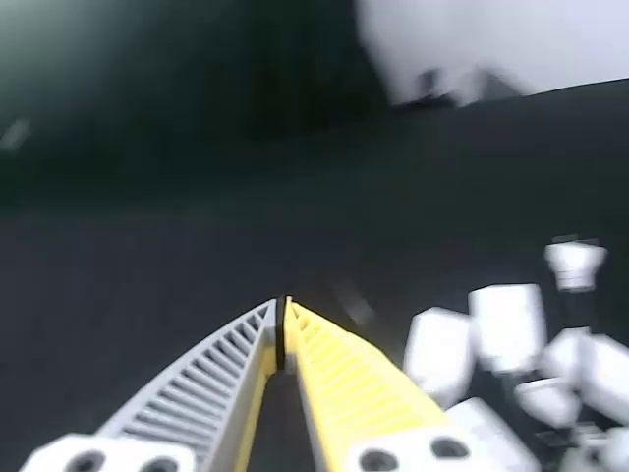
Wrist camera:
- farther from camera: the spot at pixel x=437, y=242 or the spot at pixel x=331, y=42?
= spot at pixel x=331, y=42
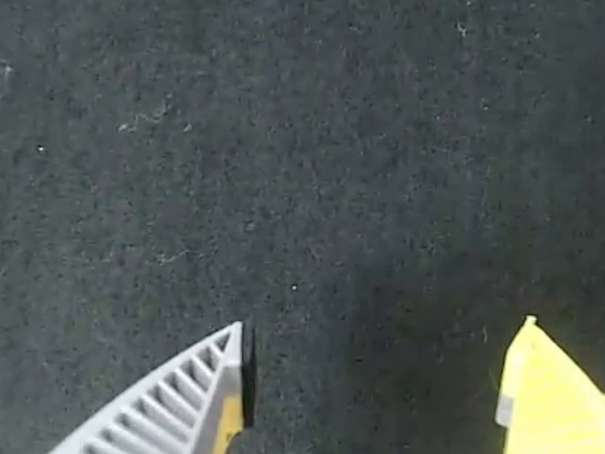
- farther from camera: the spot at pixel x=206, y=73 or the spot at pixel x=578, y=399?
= spot at pixel x=206, y=73
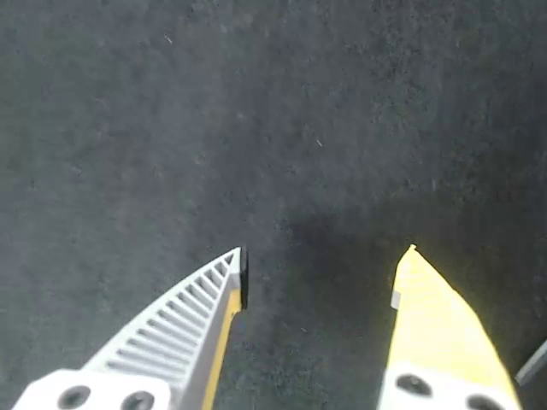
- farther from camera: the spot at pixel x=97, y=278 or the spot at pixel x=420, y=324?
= spot at pixel x=97, y=278
